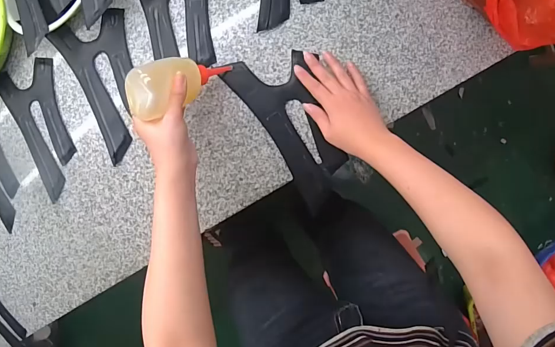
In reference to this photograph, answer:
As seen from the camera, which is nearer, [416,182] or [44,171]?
[416,182]

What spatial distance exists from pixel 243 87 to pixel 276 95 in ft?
0.17

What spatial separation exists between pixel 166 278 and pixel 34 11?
0.46 metres

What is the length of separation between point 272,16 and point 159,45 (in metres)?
0.18

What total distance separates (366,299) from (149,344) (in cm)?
34.9

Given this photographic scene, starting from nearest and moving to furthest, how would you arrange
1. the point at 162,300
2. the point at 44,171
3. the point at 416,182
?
the point at 162,300, the point at 416,182, the point at 44,171

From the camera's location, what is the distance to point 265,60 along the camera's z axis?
0.53m

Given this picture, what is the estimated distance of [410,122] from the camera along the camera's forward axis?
1302 millimetres

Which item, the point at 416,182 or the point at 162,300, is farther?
the point at 416,182

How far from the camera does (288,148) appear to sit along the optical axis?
0.55 metres

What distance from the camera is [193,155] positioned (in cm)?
44.8

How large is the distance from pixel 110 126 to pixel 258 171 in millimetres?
253

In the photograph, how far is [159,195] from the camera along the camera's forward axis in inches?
16.44

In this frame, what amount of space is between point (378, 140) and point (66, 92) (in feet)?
1.65

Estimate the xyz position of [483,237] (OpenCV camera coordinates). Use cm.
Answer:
(21.1, 6.5, 32.3)

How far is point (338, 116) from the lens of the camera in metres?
0.49

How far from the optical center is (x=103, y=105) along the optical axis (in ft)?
1.73

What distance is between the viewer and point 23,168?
54.6cm

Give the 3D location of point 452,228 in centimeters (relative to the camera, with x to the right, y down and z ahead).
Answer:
(18.9, 5.9, 35.7)

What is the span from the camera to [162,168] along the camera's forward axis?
1.381 ft

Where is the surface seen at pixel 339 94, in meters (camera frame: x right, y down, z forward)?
(0.087, -0.112, 0.499)

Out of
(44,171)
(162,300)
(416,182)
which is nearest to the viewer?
(162,300)
